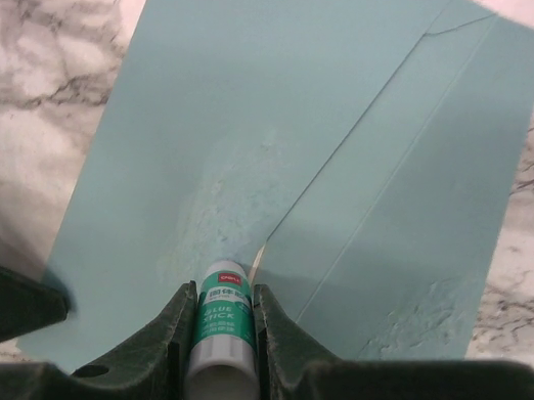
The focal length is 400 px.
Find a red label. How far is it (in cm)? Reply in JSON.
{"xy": [224, 276], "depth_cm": 14.4}
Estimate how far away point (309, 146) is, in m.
0.151
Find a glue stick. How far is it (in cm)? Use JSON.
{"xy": [221, 384], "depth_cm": 9.9}
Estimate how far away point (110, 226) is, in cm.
17.4
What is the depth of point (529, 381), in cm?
3.2
